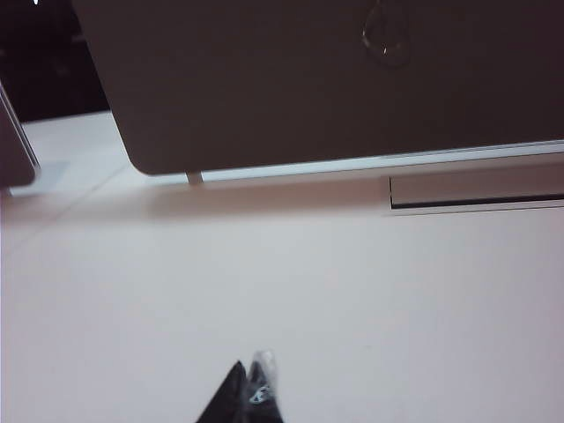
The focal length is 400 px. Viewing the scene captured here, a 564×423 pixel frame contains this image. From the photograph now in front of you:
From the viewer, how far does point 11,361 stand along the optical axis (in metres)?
0.361

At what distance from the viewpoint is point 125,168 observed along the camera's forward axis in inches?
31.87

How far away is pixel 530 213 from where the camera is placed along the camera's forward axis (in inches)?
16.64

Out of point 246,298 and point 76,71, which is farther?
point 76,71

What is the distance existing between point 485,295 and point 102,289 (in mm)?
379

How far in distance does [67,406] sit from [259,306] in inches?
6.55

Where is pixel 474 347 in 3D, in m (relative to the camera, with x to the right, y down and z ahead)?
(0.134, 0.098, 0.288)

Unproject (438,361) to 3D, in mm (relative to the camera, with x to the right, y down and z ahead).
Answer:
(106, 106, 283)

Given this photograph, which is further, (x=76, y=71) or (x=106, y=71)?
(x=76, y=71)

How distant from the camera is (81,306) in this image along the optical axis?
0.418 meters

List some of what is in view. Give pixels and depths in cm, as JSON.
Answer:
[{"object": "earring", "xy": [385, 36], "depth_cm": 50.2}, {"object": "white table", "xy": [353, 300], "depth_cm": 35.3}]

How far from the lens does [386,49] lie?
50.9 cm

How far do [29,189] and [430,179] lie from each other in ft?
2.465

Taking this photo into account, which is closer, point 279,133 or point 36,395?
point 36,395

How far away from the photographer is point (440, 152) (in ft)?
1.894

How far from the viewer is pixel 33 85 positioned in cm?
179.9

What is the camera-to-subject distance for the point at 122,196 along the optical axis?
67.3cm

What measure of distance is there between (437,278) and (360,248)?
86 millimetres
